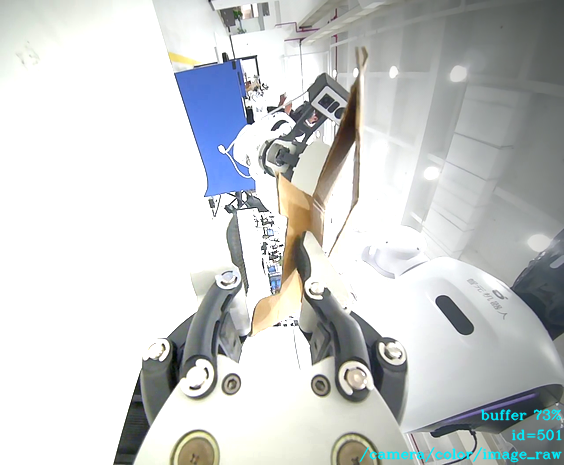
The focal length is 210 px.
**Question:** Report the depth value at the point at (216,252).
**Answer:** roughly 4.1 in

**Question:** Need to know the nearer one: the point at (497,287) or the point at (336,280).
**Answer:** the point at (336,280)

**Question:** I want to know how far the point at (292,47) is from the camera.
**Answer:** roughly 224.8 in

